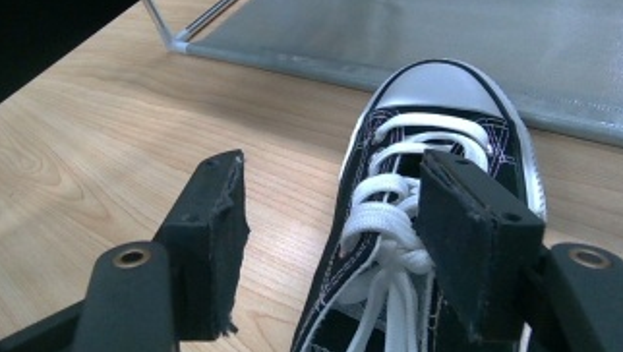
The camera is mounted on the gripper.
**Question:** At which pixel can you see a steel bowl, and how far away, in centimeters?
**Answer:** The camera can't see the steel bowl from here.

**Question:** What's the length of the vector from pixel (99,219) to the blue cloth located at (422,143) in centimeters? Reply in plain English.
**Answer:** I can't answer that: there isn't a blue cloth in the photo.

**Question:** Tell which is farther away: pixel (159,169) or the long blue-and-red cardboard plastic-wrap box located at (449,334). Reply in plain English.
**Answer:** The camera can't see the long blue-and-red cardboard plastic-wrap box from here.

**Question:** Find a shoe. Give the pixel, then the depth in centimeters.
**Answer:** (440,120), 18.3 cm

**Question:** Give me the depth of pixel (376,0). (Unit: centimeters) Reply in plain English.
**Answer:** Pixel (376,0) sits about 37.1 cm away.

